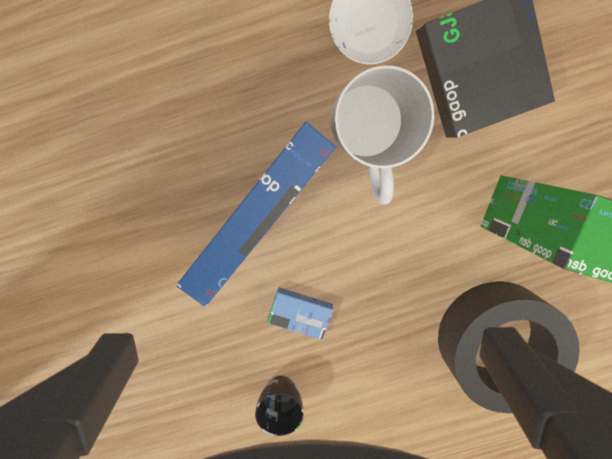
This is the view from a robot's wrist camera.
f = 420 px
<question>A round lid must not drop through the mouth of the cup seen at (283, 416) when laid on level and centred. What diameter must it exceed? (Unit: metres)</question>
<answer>0.044</answer>
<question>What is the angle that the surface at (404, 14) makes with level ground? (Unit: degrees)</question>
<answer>48</answer>
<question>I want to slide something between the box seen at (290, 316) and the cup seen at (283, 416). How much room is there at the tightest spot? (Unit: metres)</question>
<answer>0.051</answer>
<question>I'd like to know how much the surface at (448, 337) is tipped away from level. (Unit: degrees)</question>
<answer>90</answer>
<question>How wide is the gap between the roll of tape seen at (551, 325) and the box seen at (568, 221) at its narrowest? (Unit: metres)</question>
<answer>0.044</answer>
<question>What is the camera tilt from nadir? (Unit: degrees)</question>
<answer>13</answer>
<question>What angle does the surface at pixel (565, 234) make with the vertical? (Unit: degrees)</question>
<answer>0</answer>
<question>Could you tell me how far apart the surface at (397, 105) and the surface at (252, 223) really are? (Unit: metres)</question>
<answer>0.182</answer>
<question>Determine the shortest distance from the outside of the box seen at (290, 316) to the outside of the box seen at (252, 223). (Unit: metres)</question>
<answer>0.053</answer>
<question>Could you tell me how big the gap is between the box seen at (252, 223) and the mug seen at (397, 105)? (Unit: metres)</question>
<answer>0.006</answer>
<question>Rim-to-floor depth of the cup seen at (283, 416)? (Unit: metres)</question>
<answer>0.040</answer>
